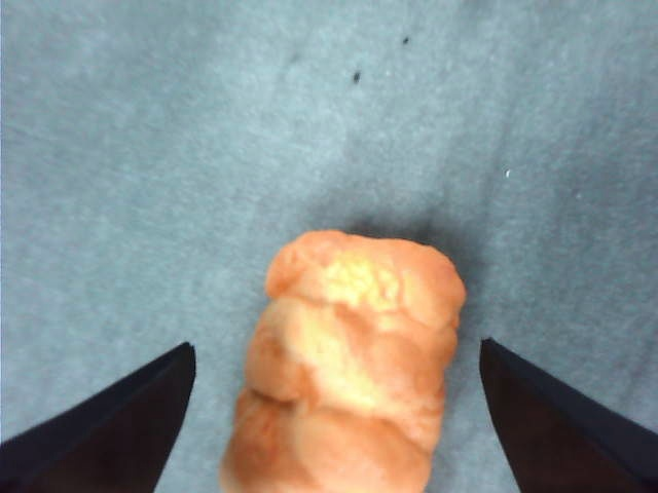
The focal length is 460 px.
Report the depth value at the spot at (x=29, y=111). In centimetres, please. No need to be exact.
Answer: 18cm
Please tell me the depth of the spot at (x=280, y=279) as seen from the camera. In centimetres, please. No need to be exact.
Answer: 14cm
Which has the larger distance to the camera, the spot at (x=36, y=428) or the lumpy golden-orange bread loaf near (x=351, y=364)?
Answer: The lumpy golden-orange bread loaf near (x=351, y=364)
In three-dimensional space, how far apart are the spot at (x=128, y=408) and the lumpy golden-orange bread loaf near (x=351, y=364), in centimetres? No need to be exact.
Answer: 5cm
Give me the direct distance from the spot at (x=36, y=428) to the spot at (x=280, y=279). In centimetres, please. No need to be exact.
Answer: 7cm
For my depth test, please say which of the spot at (x=128, y=408) and the spot at (x=460, y=337) is the farther object.
Answer: The spot at (x=460, y=337)
Straight-line distance, the spot at (x=380, y=223) to the spot at (x=541, y=107), in centimetres? No need to be exact.
Answer: 7cm
Tell me the distance between the camera and the spot at (x=541, y=107). In centimetres, please. No need to be exact.
Answer: 16cm
